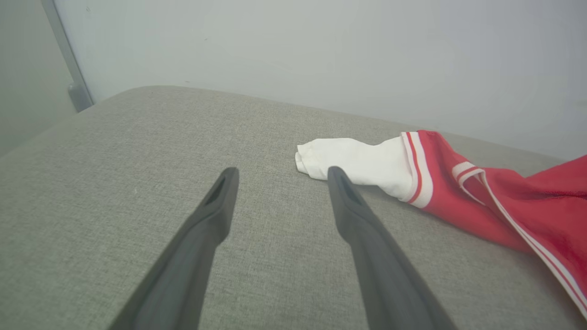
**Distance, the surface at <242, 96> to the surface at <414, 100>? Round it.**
approximately 15 in

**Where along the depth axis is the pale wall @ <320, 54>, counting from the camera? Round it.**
approximately 19 in

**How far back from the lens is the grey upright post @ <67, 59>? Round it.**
approximately 22 in

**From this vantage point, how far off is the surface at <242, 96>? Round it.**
approximately 15 in

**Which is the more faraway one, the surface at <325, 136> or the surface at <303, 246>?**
the surface at <325, 136>

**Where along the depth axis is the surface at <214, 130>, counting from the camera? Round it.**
approximately 11 in

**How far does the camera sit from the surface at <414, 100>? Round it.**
approximately 20 in

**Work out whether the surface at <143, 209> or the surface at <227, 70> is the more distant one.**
the surface at <227, 70>

